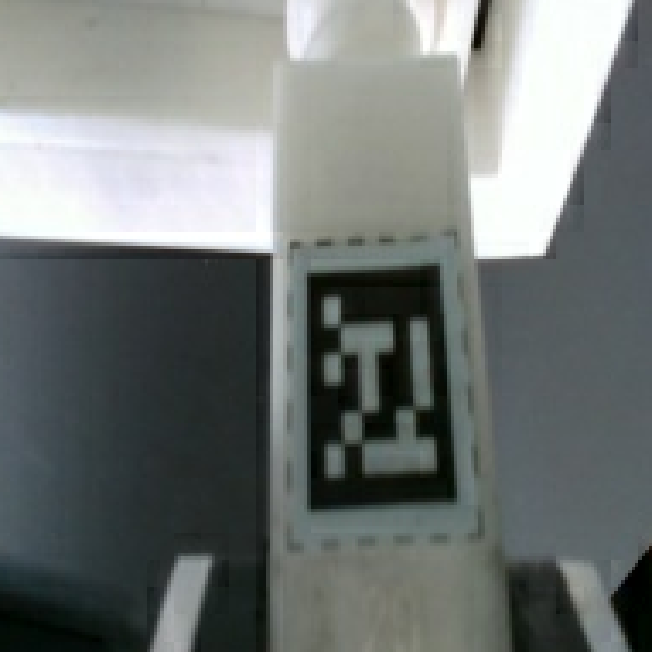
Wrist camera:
**Question:** What is the depth separation between the point at (489, 182) and the point at (254, 356), the farther of the two, in inches?
**Answer:** about 3.6 inches

**Question:** Depth to the slab at (162, 172), please. Use inches.
**Answer:** about 5.6 inches

**Question:** camera to the point at (69, 29) distance pls
Use inches.
**Answer:** about 5.6 inches

**Question:** Say the depth of the point at (80, 366). Use inches.
**Answer:** about 9.3 inches

**Question:** the point at (537, 513) further than 20 inches from cam
Return a boolean.
**Answer:** false

**Question:** From where the camera stands, is the point at (544, 380) or the point at (517, 134) closer?
**Answer:** the point at (517, 134)

**Question:** What's the length of the vector from the point at (537, 513) to the slab at (162, 172), in inches?
**Answer:** about 9.6 inches

